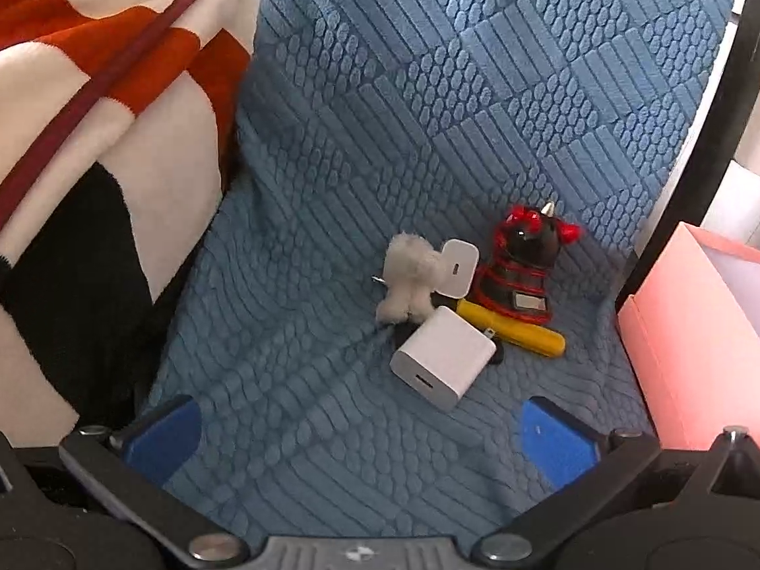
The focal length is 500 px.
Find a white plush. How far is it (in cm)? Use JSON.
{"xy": [408, 276], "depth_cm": 35.3}
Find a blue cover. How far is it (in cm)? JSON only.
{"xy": [495, 70], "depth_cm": 31.7}
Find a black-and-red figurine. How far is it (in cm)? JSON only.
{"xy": [522, 268], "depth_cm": 36.9}
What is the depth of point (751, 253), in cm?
36.6
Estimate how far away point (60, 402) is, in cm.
19.3
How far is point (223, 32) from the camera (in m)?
0.325
